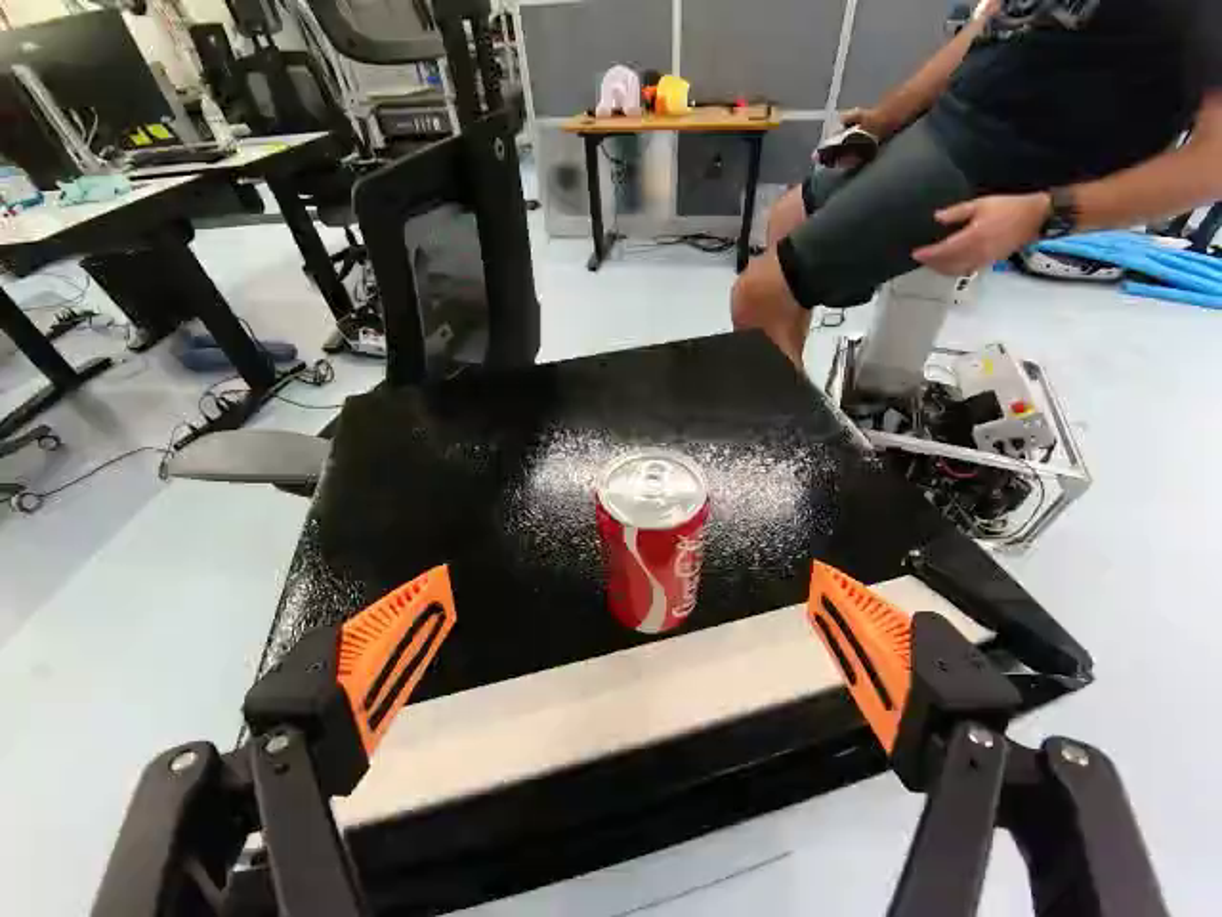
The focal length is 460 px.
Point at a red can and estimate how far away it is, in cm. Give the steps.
Pixel: (653, 545)
Opposite edges: (602, 545), (703, 537)
Apparent size = √((703 - 602)² + (545 - 537)²) = 101 px
Physical size ≈ 5.0 cm
Depth = focal length · physical size / apparent size = 460 · 5.0 / 101 = 22.8 cm
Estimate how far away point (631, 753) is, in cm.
23.7
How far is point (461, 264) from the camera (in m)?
0.597
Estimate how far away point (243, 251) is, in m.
3.187
